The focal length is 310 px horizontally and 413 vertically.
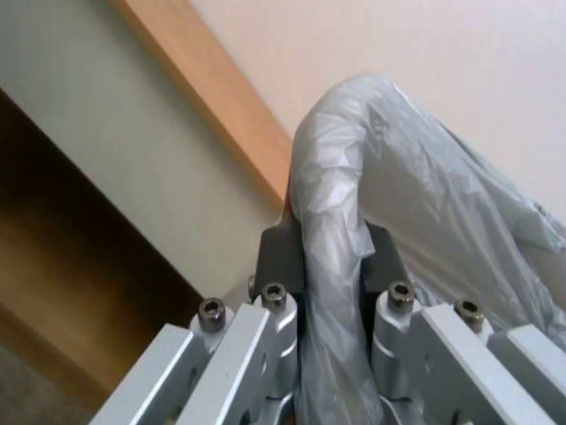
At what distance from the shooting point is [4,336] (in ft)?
1.52

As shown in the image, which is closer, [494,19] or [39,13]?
[39,13]

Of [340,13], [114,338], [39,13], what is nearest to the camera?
[39,13]

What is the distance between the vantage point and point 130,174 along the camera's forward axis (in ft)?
1.26

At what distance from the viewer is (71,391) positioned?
495mm

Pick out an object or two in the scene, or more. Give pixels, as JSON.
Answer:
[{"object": "film", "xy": [432, 197]}]

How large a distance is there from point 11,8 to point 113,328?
38.2cm

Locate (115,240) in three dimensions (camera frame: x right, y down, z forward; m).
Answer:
(-0.354, 0.044, 0.668)

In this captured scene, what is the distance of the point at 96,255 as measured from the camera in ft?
2.00

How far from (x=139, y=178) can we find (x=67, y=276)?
27.3cm

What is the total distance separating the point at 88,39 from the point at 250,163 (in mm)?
196

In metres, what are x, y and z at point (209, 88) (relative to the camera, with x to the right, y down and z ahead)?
(-0.091, -0.116, 0.394)

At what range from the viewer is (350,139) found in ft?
0.35

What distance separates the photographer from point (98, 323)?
536mm

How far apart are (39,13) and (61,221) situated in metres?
0.35

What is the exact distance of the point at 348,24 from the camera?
2.079 ft

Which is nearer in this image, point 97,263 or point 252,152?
point 252,152

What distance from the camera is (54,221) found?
576mm
